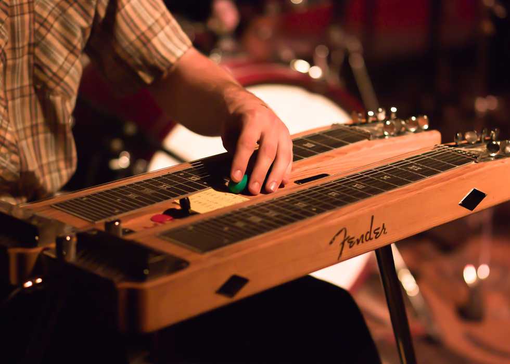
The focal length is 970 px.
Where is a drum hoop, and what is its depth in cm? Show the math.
Position in the image: (291, 79)
Opposite edges: (224, 64), (360, 103)
Span in pixels = √((360 − 224)² + (103 − 64)²) = 141 px
Real span ≈ 30.5 cm
Depth = focal length × real span ÷ span in pixels = 970 × 30.5 ÷ 141 = 209.8 cm
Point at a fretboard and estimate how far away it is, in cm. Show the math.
Position in the image: (313, 201)
Opposite edges: (162, 237), (472, 154)
Span in pixels = √((472 − 162)² + (237 − 154)²) = 321 px
Real span ≈ 42.7 cm
Depth = focal length × real span ÷ span in pixels = 970 × 42.7 ÷ 321 = 129.0 cm
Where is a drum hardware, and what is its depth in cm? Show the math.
Position in the image: (414, 295)
Opposite edges: (391, 245), (436, 339)
Span in pixels = √((436 − 391)² + (339 − 245)²) = 104 px
Real span ≈ 22.8 cm
Depth = focal length × real span ÷ span in pixels = 970 × 22.8 ÷ 104 = 212.7 cm
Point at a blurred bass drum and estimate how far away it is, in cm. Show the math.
Position in the image: (295, 115)
Opposite edges: (231, 64), (367, 262)
Span in pixels = √((367 − 231)² + (262 − 64)²) = 240 px
Real span ≈ 52.3 cm
Depth = focal length × real span ÷ span in pixels = 970 × 52.3 ÷ 240 = 211.4 cm
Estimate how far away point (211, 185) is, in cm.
135.8
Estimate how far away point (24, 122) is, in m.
1.518
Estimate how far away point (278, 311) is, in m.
1.458
